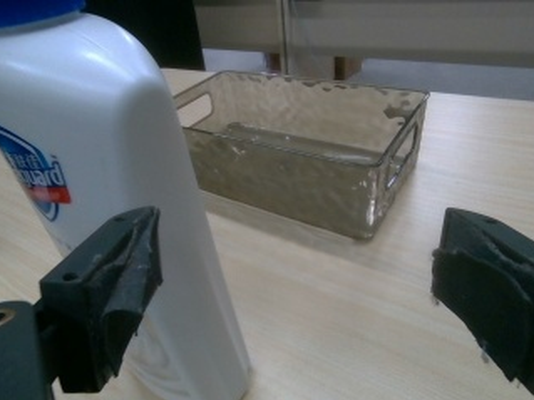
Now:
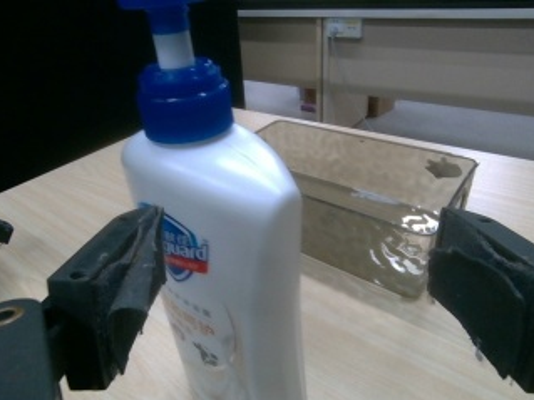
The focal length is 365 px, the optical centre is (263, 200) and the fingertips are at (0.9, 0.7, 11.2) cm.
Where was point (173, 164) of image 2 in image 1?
out of view
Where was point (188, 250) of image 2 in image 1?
[42, 174]
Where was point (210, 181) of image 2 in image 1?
[38, 71]
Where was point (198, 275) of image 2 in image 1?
[63, 207]
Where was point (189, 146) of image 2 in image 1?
[15, 32]
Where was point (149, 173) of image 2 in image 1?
out of view
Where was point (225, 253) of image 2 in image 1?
[80, 171]
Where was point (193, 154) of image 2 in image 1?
[22, 42]
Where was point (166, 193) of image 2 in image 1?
out of view
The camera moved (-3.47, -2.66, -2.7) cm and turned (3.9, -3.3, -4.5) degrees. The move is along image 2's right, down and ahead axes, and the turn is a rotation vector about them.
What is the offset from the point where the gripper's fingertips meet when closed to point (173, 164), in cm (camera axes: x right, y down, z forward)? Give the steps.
Same point in image 1: out of view, so can't triangulate
Estimated depth ≈ 14.0 cm
Right of the camera = (x - centre x) · depth / focal length = (173 - 263) · 14.0 / 365 = -3.5 cm
Down from the camera = (y - centre y) · depth / focal length = (164 - 200) · 14.0 / 365 = -1.4 cm
Offset = (right, down, depth) - fingertips = (-3.5, -1.4, 14.0) - (0.9, 0.7, 11.2) = (-4.4, -2.1, 2.8) cm
Would the fingertips close on that exact spot? no
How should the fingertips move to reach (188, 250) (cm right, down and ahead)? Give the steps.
Same point in image 1: (42, 174)
Lens distortion: small
Without the rotation = (42, 174) rotated by (-3.9, 3.3, 4.5) degrees = (72, 183)
Parallax in x = 72 - 188 = -116 px
Pixels from centre = 72 - 263 = -191 px
Depth = (focal length · move right - pixels from centre · move ahead) / parallax = (365 · (-3.47) - (-191) · (-2.7)) / (-116) = (-1266.55 - 515.7) / (-116) = -1782.25 / (-116) = 15.4 cm
Right of the camera = (x - centre x) · depth / focal length = (188 - 263) · 15.4 / 365 = -3.2 cm
Down from the camera = (y - centre y) · depth / focal length = (250 - 200) · 15.4 / 365 = 2.1 cm
Offset = (right, down, depth) - fingertips = (-3.2, 2.1, 15.4) - (0.9, 0.7, 11.2) = (-4.1, 1.4, 4.2) cm
Would the fingertips close on that exact spot? no
